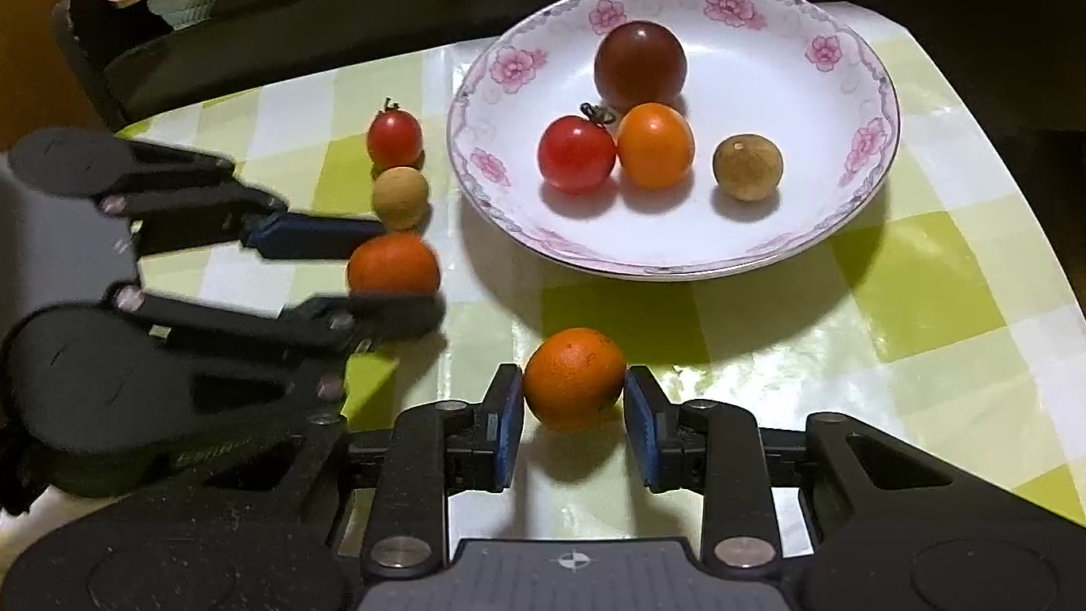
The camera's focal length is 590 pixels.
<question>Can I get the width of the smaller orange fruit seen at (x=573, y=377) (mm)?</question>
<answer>22 mm</answer>
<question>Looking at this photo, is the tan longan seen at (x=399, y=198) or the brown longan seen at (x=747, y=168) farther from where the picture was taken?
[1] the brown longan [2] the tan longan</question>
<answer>2</answer>
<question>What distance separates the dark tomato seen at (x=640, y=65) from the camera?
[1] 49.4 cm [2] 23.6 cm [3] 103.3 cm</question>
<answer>2</answer>
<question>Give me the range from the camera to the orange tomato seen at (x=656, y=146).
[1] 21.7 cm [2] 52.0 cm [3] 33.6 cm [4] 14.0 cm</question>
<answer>1</answer>
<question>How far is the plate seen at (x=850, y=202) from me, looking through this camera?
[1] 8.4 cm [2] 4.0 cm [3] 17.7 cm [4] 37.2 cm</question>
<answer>3</answer>
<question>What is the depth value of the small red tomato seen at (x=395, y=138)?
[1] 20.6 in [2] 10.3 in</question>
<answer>2</answer>
